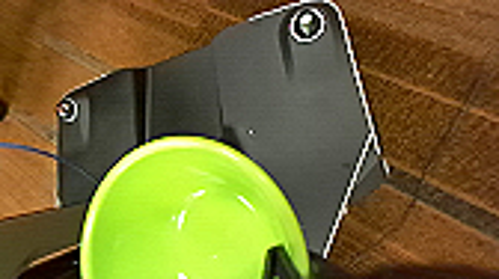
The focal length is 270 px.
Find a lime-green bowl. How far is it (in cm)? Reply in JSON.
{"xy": [188, 215], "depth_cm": 17.2}
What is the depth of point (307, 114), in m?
0.414
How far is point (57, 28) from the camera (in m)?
1.018
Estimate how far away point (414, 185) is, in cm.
61.2
